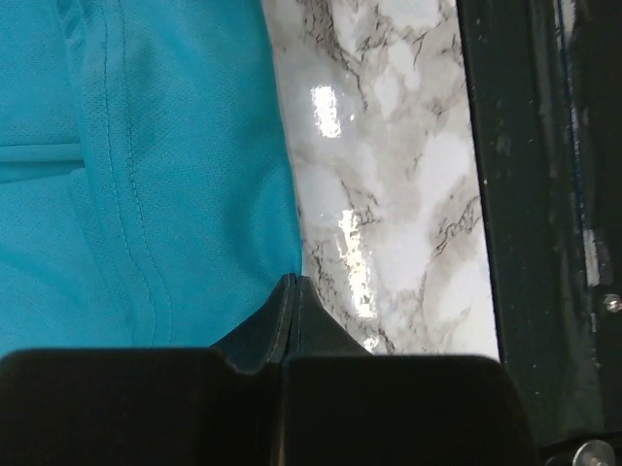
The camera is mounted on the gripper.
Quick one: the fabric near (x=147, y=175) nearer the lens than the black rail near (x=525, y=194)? yep
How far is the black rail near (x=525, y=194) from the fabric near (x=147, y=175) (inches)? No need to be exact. roughly 8 inches
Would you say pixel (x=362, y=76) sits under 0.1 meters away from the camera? nope
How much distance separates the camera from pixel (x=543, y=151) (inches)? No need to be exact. roughly 9 inches
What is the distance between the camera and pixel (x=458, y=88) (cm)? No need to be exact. roughly 21 centimeters
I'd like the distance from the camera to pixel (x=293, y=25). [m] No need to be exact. roughly 0.19 meters
